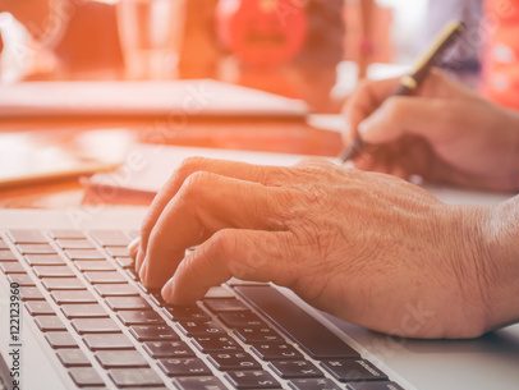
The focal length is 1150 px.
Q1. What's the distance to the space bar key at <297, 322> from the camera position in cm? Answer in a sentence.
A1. From the lens, the space bar key at <297, 322> is about 54.3 centimeters away.

